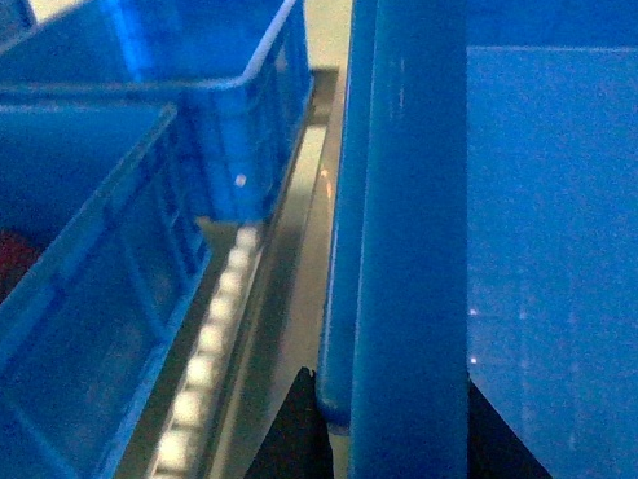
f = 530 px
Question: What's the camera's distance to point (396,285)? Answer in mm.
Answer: 73 mm

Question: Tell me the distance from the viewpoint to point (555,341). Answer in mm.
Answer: 209 mm

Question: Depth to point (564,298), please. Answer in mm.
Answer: 218 mm

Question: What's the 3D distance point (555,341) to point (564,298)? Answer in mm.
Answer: 21 mm

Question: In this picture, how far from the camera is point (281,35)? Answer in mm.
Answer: 645 mm

